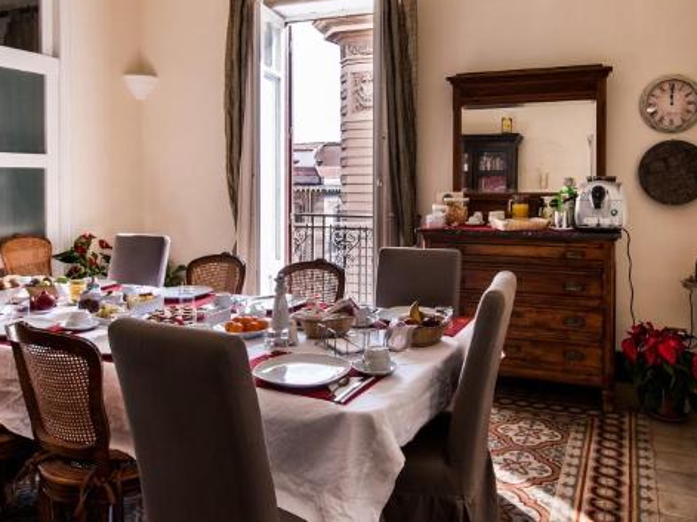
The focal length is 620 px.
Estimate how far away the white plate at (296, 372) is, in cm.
179.7
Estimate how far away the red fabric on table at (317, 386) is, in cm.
165.8
